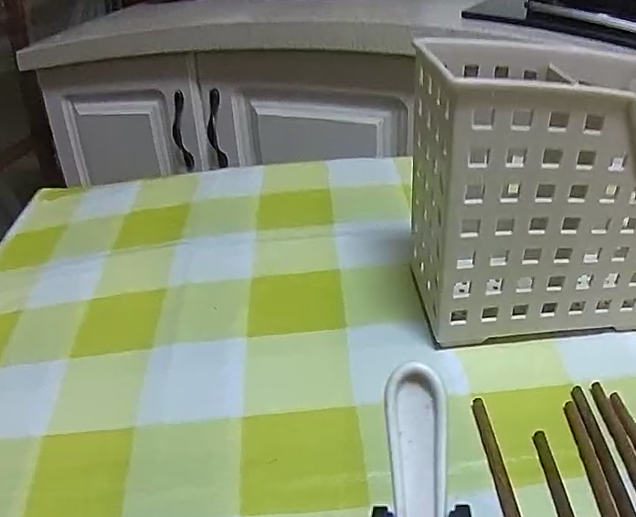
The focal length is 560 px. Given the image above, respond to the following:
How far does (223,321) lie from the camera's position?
330 millimetres

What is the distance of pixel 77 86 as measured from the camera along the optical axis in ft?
2.993

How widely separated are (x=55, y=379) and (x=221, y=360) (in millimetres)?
105

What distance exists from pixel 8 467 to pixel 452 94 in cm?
27.7

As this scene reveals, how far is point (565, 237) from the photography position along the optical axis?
0.841ft

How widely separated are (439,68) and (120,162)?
0.849 metres

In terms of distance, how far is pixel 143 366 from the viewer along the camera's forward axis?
305 mm

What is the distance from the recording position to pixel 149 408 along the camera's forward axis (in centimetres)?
27.8

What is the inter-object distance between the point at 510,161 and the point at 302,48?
536 mm

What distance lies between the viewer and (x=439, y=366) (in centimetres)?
28.5

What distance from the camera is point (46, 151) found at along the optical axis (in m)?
1.226

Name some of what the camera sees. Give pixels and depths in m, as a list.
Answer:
- white spoon (416, 427): 0.134 m
- white perforated utensil basket (553, 226): 0.252 m
- checked table (105, 381): 0.299 m
- kitchen counter (242, 34): 0.709 m

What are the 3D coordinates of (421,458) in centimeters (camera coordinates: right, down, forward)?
(2.5, 4.8, 12.9)

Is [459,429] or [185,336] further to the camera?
[185,336]

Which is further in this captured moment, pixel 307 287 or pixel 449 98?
pixel 307 287

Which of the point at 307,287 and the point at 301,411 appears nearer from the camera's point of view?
the point at 301,411

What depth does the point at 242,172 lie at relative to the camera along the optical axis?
50.2 cm

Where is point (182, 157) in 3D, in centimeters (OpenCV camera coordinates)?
(-22.1, -16.9, 89.4)
